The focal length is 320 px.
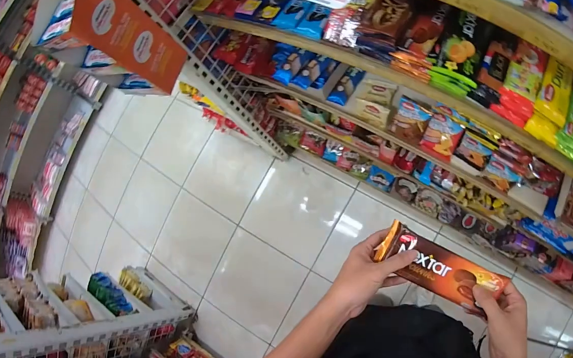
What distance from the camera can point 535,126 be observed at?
0.34 meters

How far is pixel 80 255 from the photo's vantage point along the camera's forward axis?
1.63m

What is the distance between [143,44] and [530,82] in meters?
0.62

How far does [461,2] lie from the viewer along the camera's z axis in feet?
0.85

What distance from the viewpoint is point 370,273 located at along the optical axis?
351mm

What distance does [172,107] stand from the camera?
1.69 meters

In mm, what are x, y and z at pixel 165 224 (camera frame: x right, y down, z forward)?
(-624, 210, 1510)

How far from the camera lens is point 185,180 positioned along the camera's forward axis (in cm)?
154.0

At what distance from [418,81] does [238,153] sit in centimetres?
115.1

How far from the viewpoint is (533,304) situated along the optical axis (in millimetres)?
928

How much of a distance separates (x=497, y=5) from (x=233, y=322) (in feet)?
4.75

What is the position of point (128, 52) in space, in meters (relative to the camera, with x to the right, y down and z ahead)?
(-0.277, -0.216, 0.453)

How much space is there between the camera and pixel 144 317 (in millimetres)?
1069

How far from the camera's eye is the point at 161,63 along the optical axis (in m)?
0.54

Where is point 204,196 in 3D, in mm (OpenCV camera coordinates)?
(-400, 76, 1487)

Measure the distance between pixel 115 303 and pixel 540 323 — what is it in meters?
1.80

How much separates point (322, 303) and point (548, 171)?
0.60 metres
